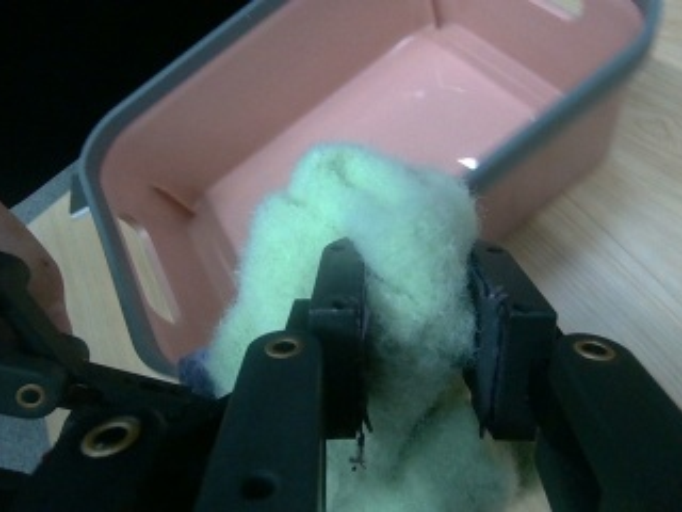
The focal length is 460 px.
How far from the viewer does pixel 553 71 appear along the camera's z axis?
0.886 ft

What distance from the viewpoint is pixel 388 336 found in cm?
8.5

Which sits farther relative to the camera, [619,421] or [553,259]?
[553,259]

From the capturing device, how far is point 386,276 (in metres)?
0.087

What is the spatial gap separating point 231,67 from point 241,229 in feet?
0.345

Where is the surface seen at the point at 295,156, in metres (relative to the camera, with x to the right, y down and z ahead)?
(-0.032, -0.071, 0.334)

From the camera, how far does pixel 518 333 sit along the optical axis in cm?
7.1

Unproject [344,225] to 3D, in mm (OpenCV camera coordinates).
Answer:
(1, -6, 94)

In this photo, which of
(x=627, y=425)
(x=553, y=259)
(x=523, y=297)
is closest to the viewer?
(x=627, y=425)

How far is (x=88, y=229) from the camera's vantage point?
0.389 m

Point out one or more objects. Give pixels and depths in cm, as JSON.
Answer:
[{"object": "pink tub", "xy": [363, 97], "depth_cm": 33.4}, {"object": "glove", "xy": [395, 246], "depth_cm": 8.7}]

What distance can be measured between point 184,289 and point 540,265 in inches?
7.82

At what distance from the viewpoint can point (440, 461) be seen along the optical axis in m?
0.078

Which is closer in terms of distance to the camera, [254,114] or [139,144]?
[139,144]

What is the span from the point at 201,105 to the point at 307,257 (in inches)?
9.79

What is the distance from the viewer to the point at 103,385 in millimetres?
102

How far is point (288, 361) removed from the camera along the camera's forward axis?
66 millimetres

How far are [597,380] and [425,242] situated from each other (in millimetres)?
37
